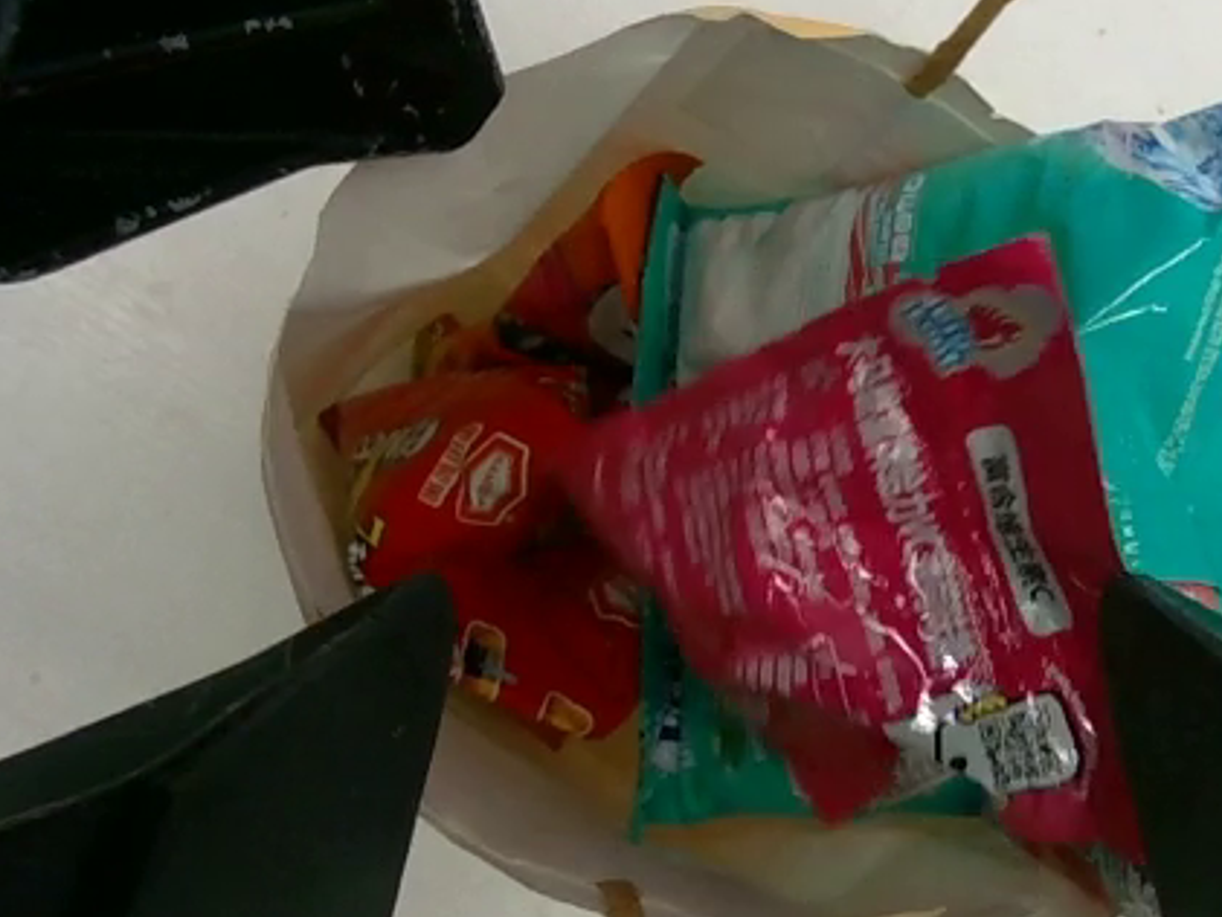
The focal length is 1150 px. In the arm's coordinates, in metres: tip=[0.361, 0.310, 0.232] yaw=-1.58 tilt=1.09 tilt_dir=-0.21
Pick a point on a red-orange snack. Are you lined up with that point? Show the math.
Red-orange snack: pixel (457, 503)
Spot straight below the gripper: (719, 610)
Gap right in the image ≈ -0.034 m
Gap up in the image ≈ 0.023 m
Image right, in the arm's axes = (cos(yaw), sin(yaw)) = (cos(-1.58), sin(-1.58)) = (-0.009, -1.000)
Image up, in the arm's axes = (-sin(yaw), cos(yaw)) = (1.000, -0.009)
Move = gap right × image right + gap up × image up = -0.034 × (-0.009, -1.000) + 0.023 × (1.000, -0.009) = (0.023, 0.034) m
New position = tip + move = (0.361, 0.310) + (0.023, 0.034) = (0.384, 0.344) m
Length of the move = √(0.023² + 0.034²) = 0.041 m
Lined up (within 0.02 m)? 0.041 ≥ 0.02, so no
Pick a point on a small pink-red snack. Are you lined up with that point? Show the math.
Small pink-red snack: pixel (849, 535)
Spot straight below the gripper: (719, 610)
Gap right in the image ≈ 0.015 m
Gap up in the image ≈ 0.010 m
Image right, in the arm's axes = (cos(yaw), sin(yaw)) = (cos(-1.58), sin(-1.58)) = (-0.009, -1.000)
Image up, in the arm's axes = (-sin(yaw), cos(yaw)) = (1.000, -0.009)
Move = gap right × image right + gap up × image up = 0.015 × (-0.009, -1.000) + 0.010 × (1.000, -0.009) = (0.010, -0.015) m
New position = tip + move = (0.361, 0.310) + (0.010, -0.015) = (0.371, 0.295) m
Length of the move = √(0.010² + (-0.015)²) = 0.018 m
Lined up (within 0.02 m)? 0.018 < 0.02, so yes
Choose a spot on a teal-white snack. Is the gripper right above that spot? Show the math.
Teal-white snack: pixel (1168, 306)
Spot straight below the gripper: (719, 610)
Gap right in the image ≈ 0.048 m
Gap up in the image ≈ 0.039 m
Image right, in the arm's axes = (cos(yaw), sin(yaw)) = (cos(-1.58), sin(-1.58)) = (-0.009, -1.000)
Image up, in the arm's axes = (-sin(yaw), cos(yaw)) = (1.000, -0.009)
Move = gap right × image right + gap up × image up = 0.048 × (-0.009, -1.000) + 0.039 × (1.000, -0.009) = (0.039, -0.048) m
New position = tip + move = (0.361, 0.310) + (0.039, -0.048) = (0.400, 0.262) m
Length of the move = √(0.039² + (-0.048)²) = 0.062 m
Lined up (within 0.02 m)? 0.062 ≥ 0.02, so no
